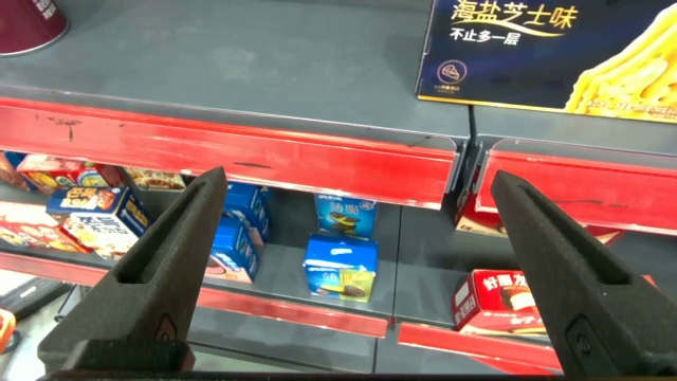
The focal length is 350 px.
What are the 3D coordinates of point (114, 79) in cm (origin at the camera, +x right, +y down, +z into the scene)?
(-15.9, -7.9, 24.7)

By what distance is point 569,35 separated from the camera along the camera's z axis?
0.176m

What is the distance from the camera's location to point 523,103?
213mm

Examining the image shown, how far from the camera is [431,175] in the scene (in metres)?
0.215

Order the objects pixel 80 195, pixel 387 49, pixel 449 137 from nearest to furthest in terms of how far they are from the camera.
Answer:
pixel 449 137, pixel 387 49, pixel 80 195

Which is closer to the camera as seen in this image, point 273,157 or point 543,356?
point 273,157

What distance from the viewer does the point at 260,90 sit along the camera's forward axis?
236 mm

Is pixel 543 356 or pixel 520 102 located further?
pixel 543 356

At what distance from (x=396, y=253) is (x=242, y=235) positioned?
0.864 ft

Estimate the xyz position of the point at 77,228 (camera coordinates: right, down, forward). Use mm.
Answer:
(-405, 61, 537)

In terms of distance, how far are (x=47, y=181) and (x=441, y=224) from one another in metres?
0.706

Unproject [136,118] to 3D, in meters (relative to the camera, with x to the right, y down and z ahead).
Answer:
(-0.132, -0.047, 0.228)

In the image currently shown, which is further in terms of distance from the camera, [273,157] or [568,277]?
[273,157]

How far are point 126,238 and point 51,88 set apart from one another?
37.1 centimetres

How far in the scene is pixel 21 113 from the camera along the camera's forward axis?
0.238m

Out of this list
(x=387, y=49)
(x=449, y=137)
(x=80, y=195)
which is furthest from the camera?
(x=80, y=195)

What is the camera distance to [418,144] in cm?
21.0

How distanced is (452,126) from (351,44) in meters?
0.105

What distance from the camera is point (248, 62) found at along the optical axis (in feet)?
0.831

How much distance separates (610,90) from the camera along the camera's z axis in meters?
0.196

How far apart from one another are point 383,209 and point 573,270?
570 millimetres

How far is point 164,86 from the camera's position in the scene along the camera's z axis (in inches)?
9.52

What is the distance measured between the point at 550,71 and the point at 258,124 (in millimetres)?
176
